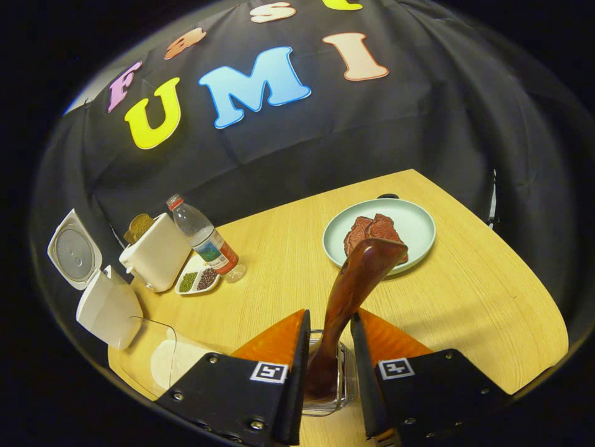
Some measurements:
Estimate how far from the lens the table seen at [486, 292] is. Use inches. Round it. About 6 in
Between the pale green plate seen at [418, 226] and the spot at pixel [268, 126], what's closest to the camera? The pale green plate seen at [418, 226]
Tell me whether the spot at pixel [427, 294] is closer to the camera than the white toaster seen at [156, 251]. Yes
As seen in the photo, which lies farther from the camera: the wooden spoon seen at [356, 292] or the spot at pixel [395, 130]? The spot at pixel [395, 130]
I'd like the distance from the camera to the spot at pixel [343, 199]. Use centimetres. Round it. About 52 cm
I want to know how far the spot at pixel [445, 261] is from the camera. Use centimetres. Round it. About 23 cm
